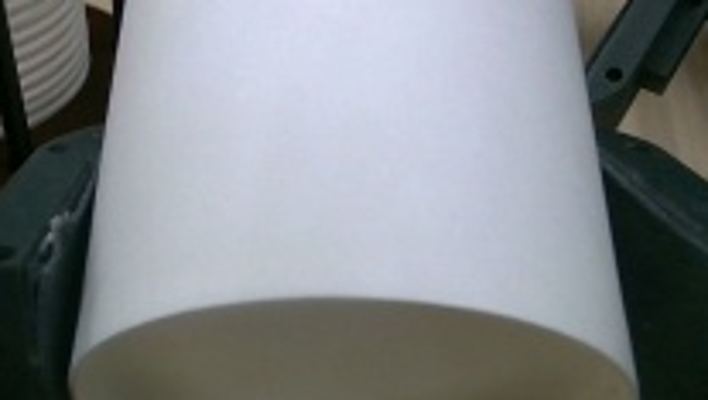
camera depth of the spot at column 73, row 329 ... 7 centimetres
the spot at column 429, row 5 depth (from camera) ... 7 centimetres
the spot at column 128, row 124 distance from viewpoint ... 7 centimetres
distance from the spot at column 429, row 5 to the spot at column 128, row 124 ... 3 centimetres
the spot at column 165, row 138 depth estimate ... 6 centimetres
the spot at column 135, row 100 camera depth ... 7 centimetres
